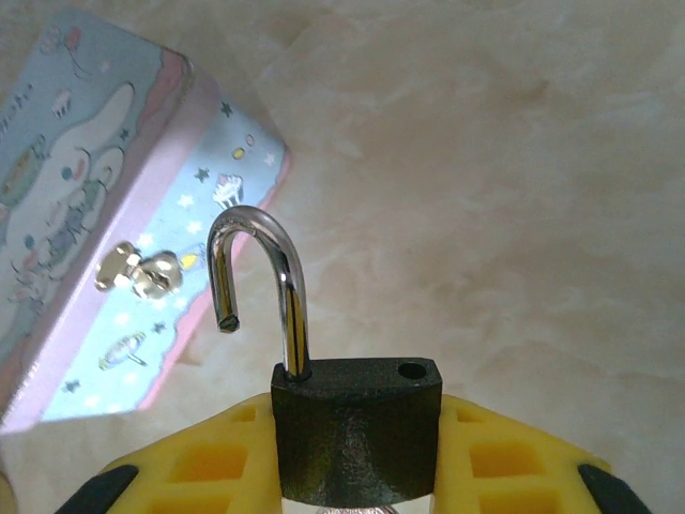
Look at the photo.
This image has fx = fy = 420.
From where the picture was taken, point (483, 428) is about 7.5 cm away.
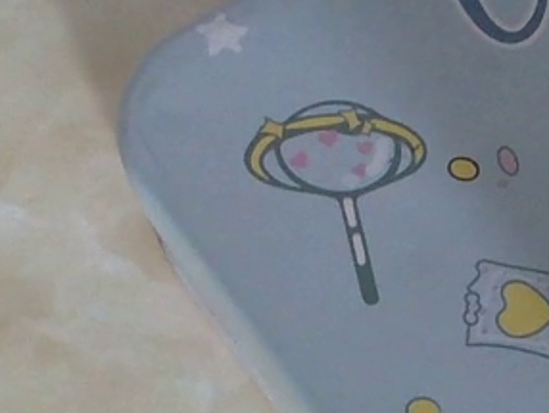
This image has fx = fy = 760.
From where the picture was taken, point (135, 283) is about 16.3 cm away.
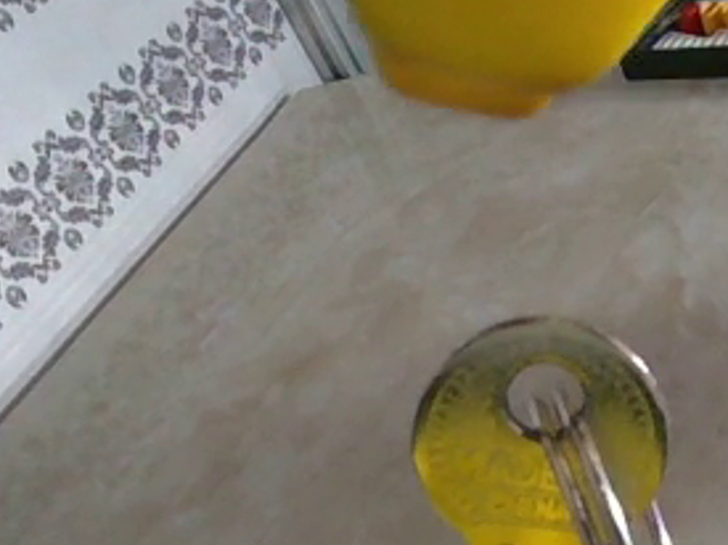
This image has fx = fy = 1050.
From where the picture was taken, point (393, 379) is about 50.2 cm away.
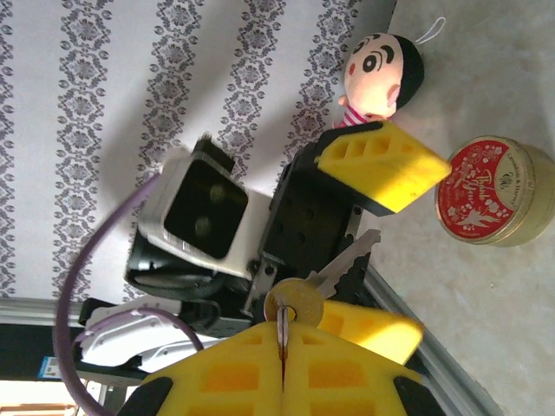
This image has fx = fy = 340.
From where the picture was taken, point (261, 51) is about 60.8 cm away.
